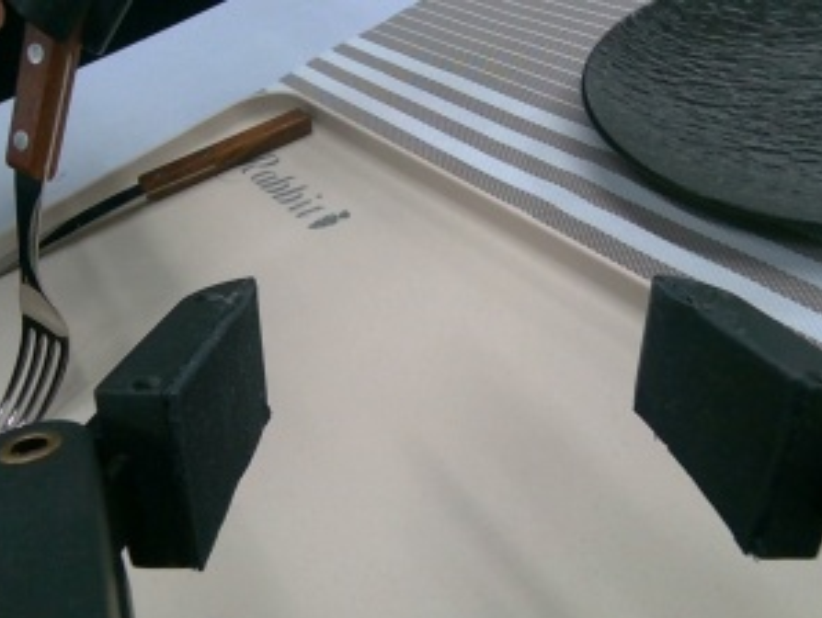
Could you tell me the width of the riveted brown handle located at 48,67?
~15 mm

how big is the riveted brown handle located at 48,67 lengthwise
~41 mm

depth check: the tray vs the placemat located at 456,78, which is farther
the placemat

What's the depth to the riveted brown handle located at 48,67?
~177 mm

